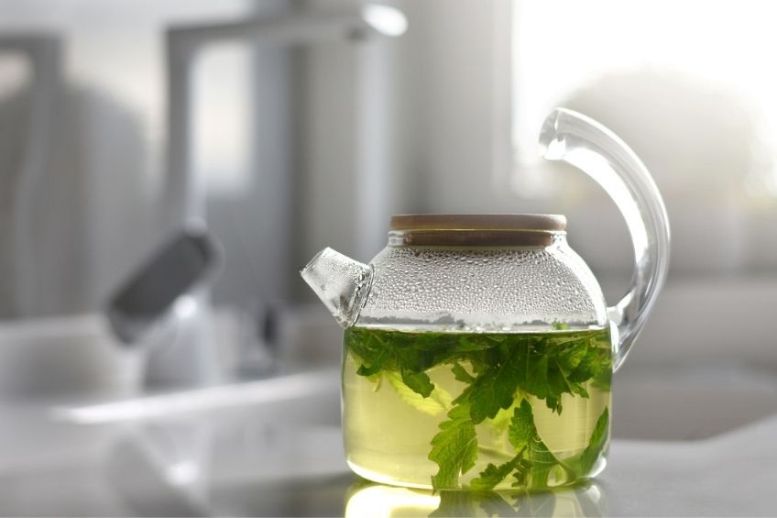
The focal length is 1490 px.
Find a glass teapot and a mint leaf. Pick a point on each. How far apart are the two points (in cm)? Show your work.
Glass teapot: pixel (493, 335), depth ≈ 72.1 cm
Mint leaf: pixel (530, 449), depth ≈ 71.7 cm
Gap across the image ≈ 5.8 cm
Depth gap = 72.1 - 71.7 = 0.4 cm
Straight-line distance = √(gap across the image² + depth gap²) = √(5.8² + 0.4²) = 5.8 cm
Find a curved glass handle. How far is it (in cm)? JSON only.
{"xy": [629, 202], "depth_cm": 79.2}
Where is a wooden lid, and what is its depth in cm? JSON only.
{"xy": [476, 228], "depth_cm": 74.2}
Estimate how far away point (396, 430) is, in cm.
72.5
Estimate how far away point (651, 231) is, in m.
0.790
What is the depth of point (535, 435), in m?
0.714
